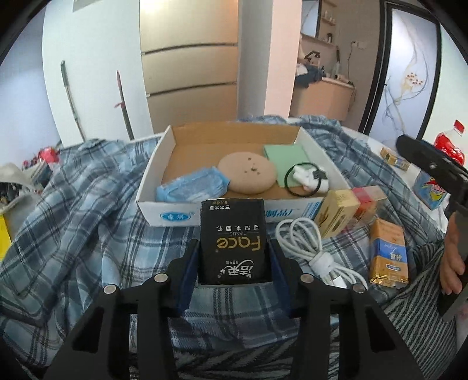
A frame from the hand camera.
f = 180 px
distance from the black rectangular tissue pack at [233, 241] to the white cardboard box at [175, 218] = 3.3 inches
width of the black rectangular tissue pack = 1.7 inches
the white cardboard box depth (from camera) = 6.9 inches
